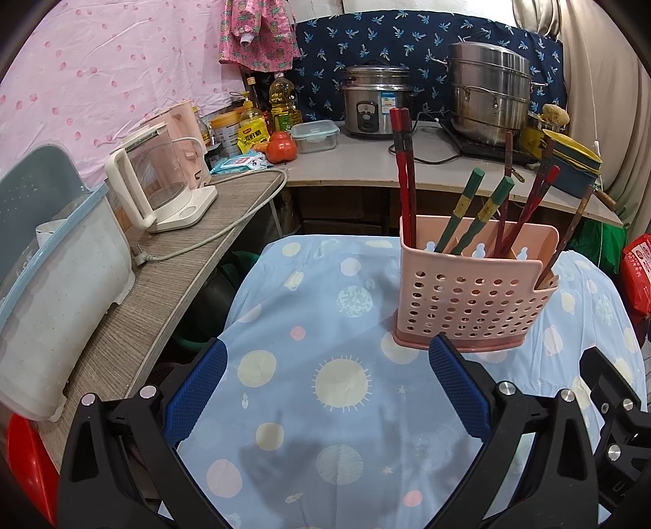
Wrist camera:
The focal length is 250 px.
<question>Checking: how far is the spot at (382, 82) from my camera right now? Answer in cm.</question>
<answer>About 61.6 cm.</answer>
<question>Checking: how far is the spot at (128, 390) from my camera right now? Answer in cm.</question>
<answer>About 20.4 cm.</answer>
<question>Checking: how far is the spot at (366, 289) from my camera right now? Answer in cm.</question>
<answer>About 35.2 cm.</answer>
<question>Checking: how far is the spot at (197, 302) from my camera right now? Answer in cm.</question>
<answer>About 51.2 cm.</answer>
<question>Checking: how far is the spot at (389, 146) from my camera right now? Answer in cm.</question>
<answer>About 69.2 cm.</answer>
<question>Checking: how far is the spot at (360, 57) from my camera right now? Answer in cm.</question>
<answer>About 75.4 cm.</answer>
